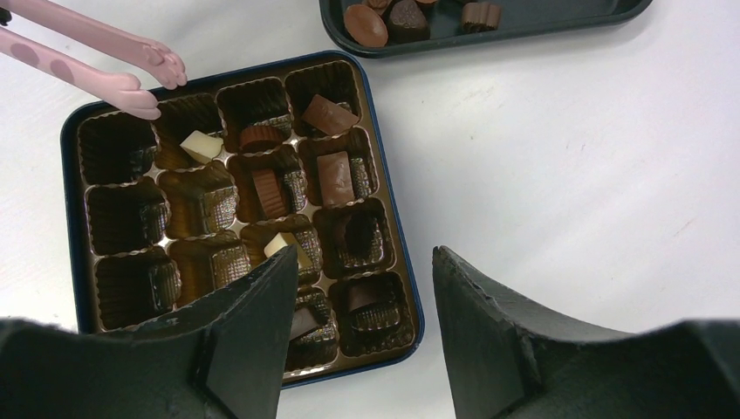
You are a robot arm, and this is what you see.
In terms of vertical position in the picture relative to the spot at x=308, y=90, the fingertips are further down.
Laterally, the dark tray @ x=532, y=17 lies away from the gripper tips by 0.126 metres right.
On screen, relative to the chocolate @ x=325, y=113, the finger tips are lower.
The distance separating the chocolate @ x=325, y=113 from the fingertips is 0.129 metres.
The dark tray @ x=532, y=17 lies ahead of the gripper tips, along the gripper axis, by 0.211 metres.
